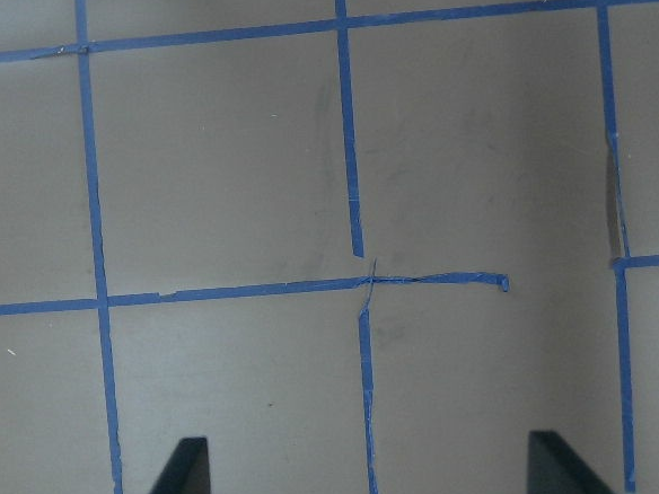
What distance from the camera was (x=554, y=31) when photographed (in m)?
0.478

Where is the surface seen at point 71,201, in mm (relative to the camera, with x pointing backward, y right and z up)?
(-496, -245, 43)

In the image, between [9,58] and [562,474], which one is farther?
[9,58]

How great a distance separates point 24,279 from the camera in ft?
1.645

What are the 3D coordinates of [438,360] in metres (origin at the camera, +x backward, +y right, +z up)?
(-0.495, 0.103, -0.107)

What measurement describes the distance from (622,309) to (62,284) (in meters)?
0.530

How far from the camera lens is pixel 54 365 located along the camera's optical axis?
19.87 inches

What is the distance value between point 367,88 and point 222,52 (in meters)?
0.137

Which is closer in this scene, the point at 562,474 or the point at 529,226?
the point at 562,474

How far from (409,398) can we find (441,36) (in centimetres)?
33.7

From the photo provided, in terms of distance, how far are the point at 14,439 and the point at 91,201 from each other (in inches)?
9.83

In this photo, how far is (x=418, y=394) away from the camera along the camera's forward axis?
0.497 metres

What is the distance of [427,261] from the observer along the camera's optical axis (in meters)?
0.491

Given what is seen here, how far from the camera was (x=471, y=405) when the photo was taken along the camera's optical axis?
49.6 cm

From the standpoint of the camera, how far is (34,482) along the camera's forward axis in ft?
1.678

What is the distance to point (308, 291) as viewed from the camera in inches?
19.48

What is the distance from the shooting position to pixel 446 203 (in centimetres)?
48.8

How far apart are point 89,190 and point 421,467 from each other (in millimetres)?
412

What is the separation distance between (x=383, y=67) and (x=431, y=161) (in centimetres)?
9.7

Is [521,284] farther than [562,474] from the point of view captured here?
Yes

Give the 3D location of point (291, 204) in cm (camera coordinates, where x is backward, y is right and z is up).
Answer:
(-49.2, -3.5, 4.0)
